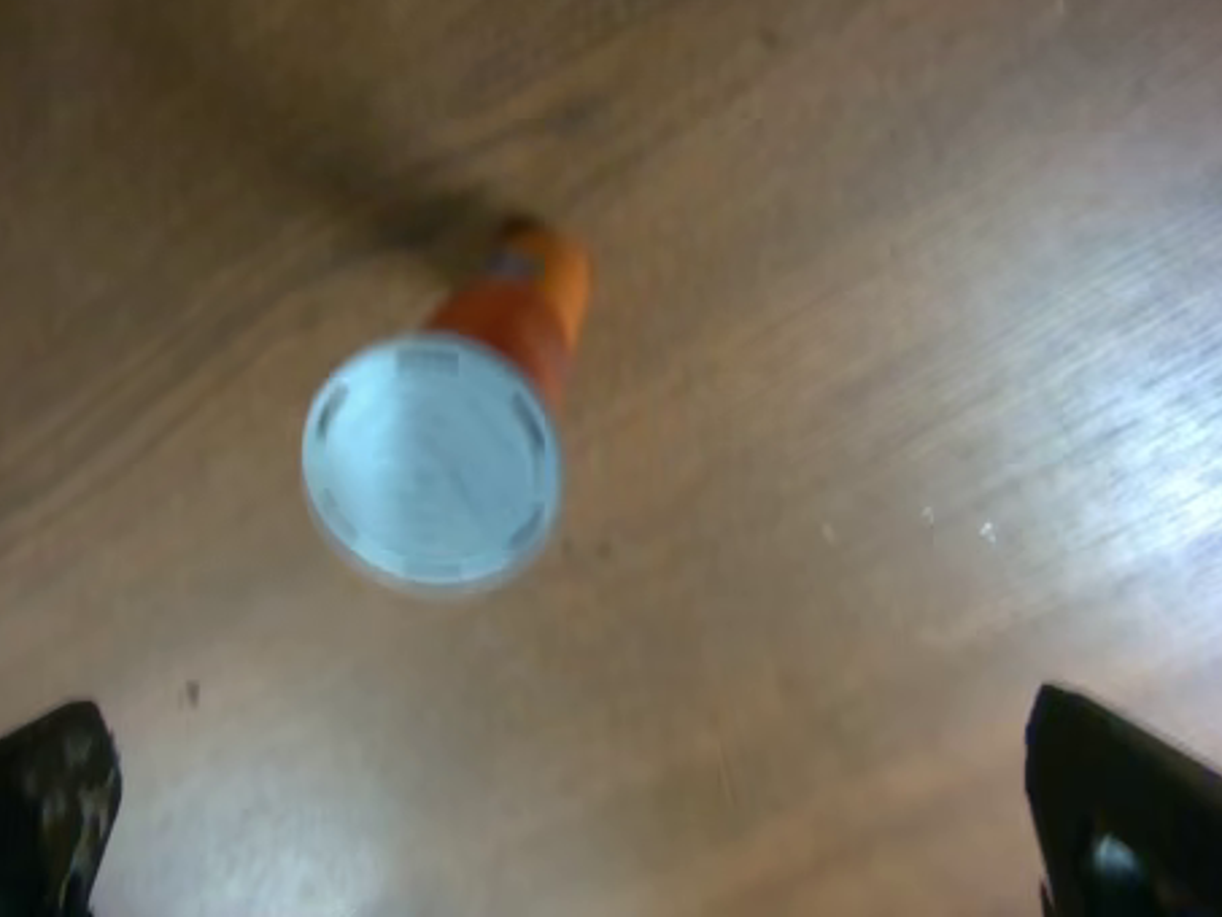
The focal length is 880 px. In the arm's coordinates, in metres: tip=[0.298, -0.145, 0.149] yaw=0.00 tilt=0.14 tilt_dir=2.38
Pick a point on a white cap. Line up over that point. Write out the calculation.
White cap: at (432, 457)
Where the gripper would land: (596, 366)
Gap right in the picture ≈ -0.015 m
Gap up in the picture ≈ 0.024 m (measured parallel to the ground, though from here the point appears below the landing spot)
Picture right, in the arm's axes = (cos(yaw), sin(yaw)) = (cos(0.00), sin(0.00)) = (1.000, 0.000)
Picture up, in the arm's axes = (-sin(yaw), cos(yaw)) = (0.000, 1.000)
Move = gap right × picture right + gap up × picture up = -0.015 × (1.000, 0.000) + 0.024 × (0.000, 1.000) = (-0.015, 0.024) m
New position = tip + move = (0.298, -0.145) + (-0.015, 0.024) = (0.283, -0.121) m
Distance to move = √((-0.015)² + 0.024²) = 0.028 m
Lined up already (within 0.02 m)? 0.028 ≥ 0.02, so no
